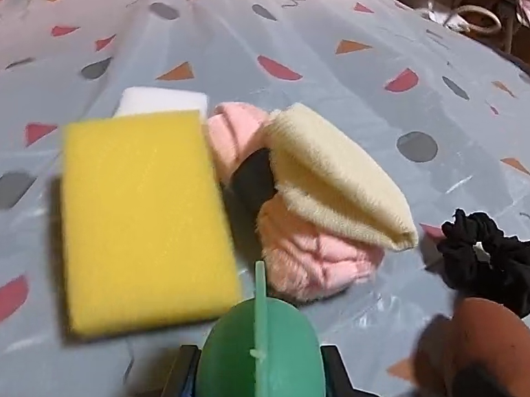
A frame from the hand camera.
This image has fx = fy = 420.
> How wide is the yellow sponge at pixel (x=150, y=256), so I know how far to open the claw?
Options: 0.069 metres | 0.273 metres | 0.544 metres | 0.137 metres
0.069 metres
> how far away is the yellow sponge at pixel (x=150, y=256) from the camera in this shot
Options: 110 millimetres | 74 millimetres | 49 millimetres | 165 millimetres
165 millimetres
